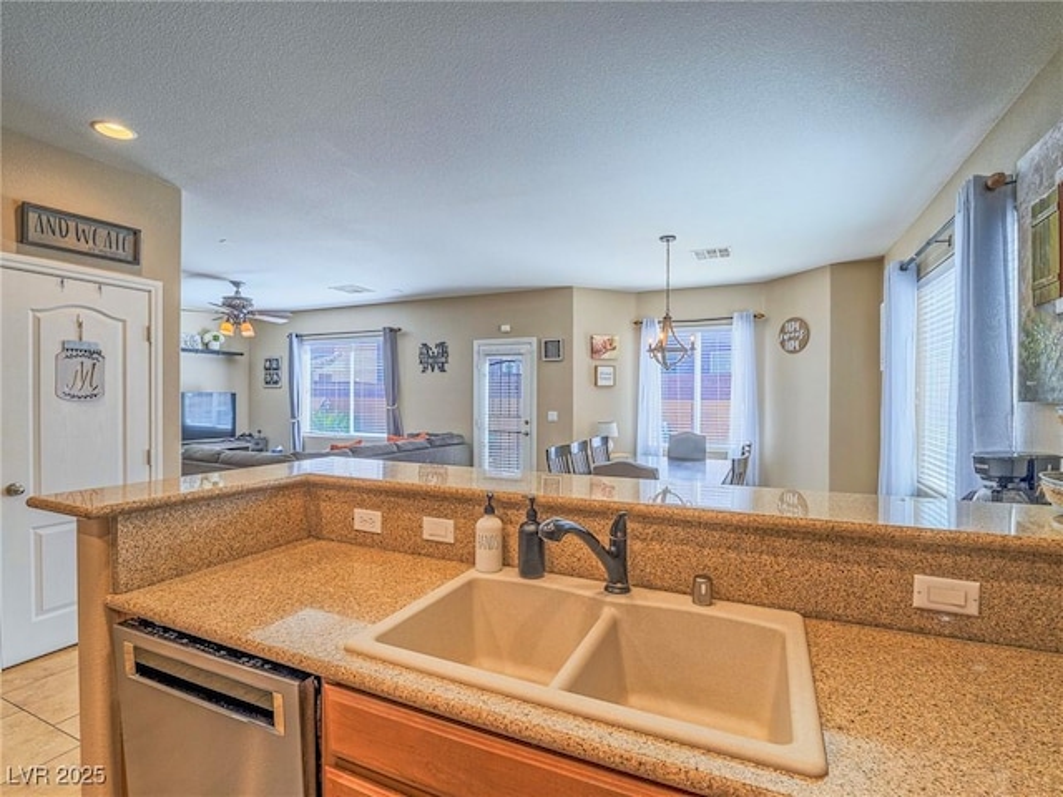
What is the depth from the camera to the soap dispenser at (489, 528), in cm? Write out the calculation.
Edge pixels: (489, 492), (488, 573)
Real span parallel to the image plane ≈ 22.2 cm
Span in pixels = √((489 - 488)² + (573 - 492)²) = 81 px
Focal length ≈ 540 px
Depth = focal length · real span / span in pixels = 540 · 22.2 / 81 = 148.0 cm
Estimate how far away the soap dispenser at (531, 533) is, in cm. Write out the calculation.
Edge pixels: (531, 496), (531, 579)
Real span parallel to the image plane ≈ 22.0 cm
Span in pixels = 579 - 496 = 83 px
Depth = focal length · real span / span in pixels = 540 · 22.0 / 83 = 143.1 cm
